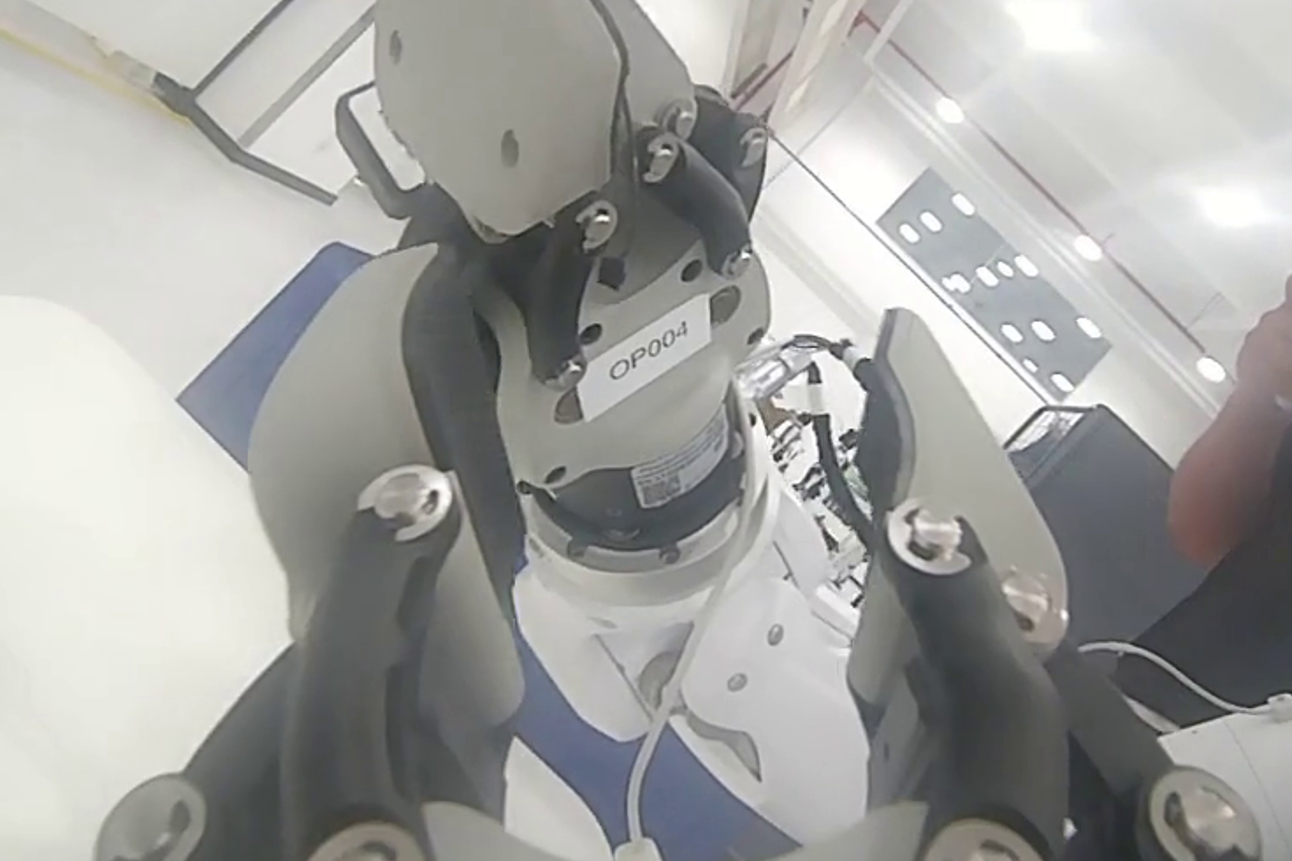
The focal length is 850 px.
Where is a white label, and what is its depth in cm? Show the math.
Position in the image: (660, 347)
Edge pixels: (581, 396), (709, 317)
Span in the image = √((709 − 581)² + (396 − 317)²) = 150 px
Physical span ≈ 3.3 cm
Depth = focal length × physical span / span in the image = 850 × 3.3 / 150 = 18.7 cm
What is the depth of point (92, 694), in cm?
37.9
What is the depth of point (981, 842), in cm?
6.1
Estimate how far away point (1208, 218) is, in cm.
687.1
